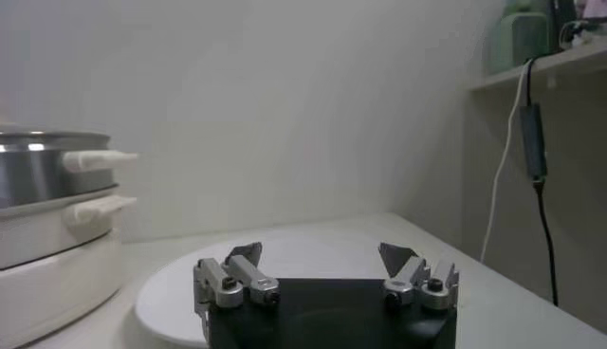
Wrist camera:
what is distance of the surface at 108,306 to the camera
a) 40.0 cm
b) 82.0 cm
a
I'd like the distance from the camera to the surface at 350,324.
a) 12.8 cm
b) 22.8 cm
a
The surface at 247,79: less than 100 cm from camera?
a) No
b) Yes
b
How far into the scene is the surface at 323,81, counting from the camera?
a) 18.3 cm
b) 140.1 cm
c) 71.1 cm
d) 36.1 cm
c
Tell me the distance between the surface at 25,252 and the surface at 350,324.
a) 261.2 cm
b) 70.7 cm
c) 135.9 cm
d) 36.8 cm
d
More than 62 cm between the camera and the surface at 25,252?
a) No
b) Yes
a
